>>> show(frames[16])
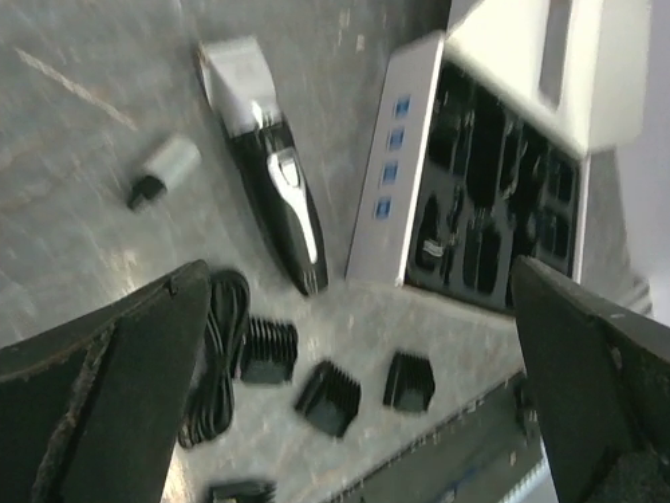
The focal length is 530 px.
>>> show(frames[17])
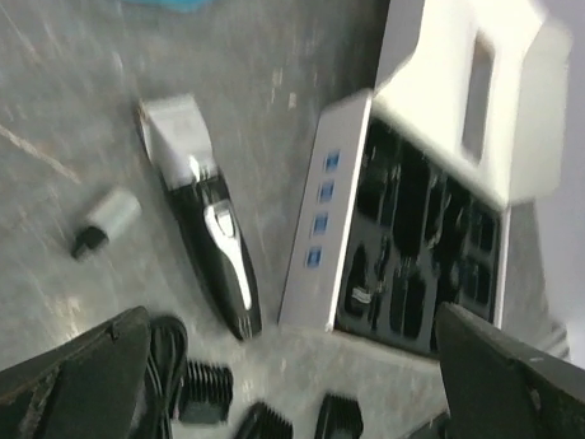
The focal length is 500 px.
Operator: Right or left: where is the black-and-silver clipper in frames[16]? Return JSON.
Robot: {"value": "left"}
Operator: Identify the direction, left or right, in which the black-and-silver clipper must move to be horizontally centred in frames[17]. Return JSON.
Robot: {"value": "right"}
